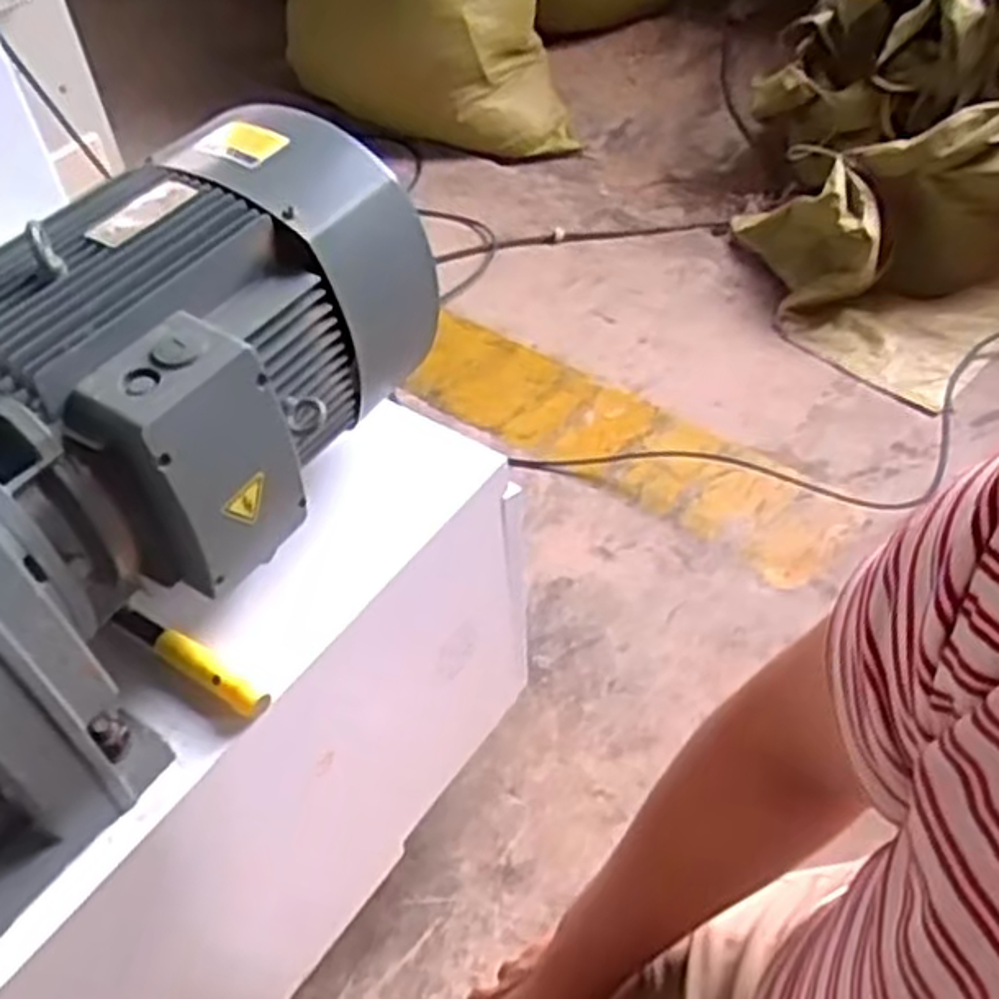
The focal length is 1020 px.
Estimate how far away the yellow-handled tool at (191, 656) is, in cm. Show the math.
Edge pixels: (121, 608), (262, 712)
Real size parallel to the image plane ≈ 14.5 cm
Apparent size = √((262 - 121)² + (712 - 608)²) = 175 px
Depth = focal length · real size / apparent size = 1020 · 14.5 / 175 = 84.5 cm
